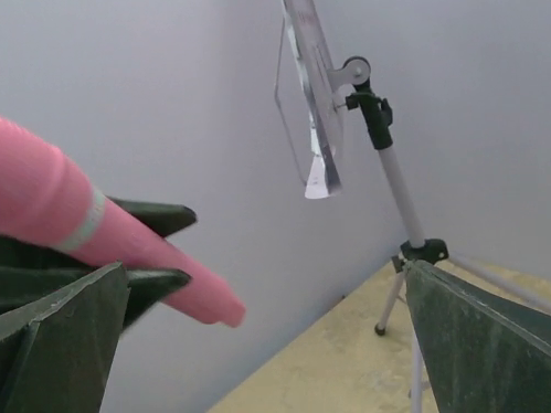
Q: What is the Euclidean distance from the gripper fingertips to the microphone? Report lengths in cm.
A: 11.3 cm.
